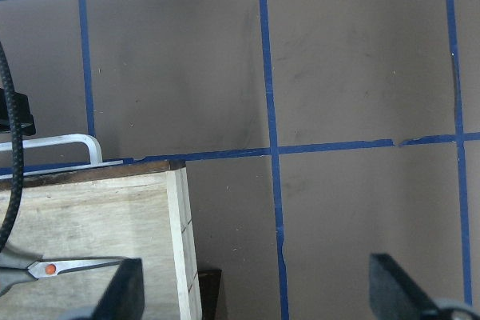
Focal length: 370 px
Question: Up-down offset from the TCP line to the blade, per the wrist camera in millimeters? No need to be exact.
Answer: down: 112 mm

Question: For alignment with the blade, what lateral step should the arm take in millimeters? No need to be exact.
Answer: left: 207 mm

